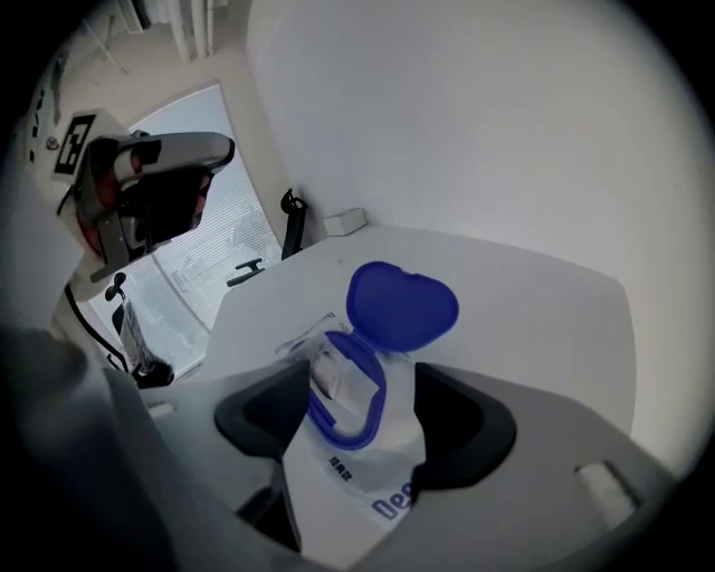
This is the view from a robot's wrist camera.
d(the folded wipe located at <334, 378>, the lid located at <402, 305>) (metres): 0.083
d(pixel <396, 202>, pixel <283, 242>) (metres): 1.251
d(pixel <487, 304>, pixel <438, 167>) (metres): 0.300
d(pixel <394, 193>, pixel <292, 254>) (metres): 0.852
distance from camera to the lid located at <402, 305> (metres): 0.141
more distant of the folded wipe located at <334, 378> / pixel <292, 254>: pixel <292, 254>
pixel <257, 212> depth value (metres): 1.229
